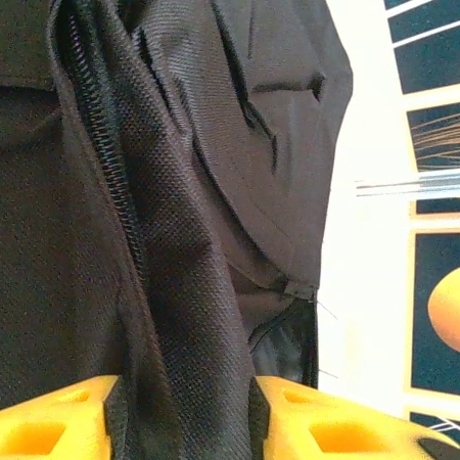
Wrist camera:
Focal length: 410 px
Q1. If only the left half of the picture were kept, would the black zipper at column 79, row 45 be cropped out?
A1. No.

Q2. To get the black fabric at column 15, row 299 centred in the shot as soon as possible, should the camera turn right or left?
A2. Left.

